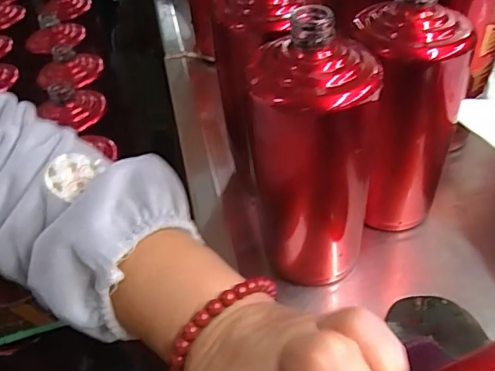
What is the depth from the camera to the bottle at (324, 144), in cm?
33.4
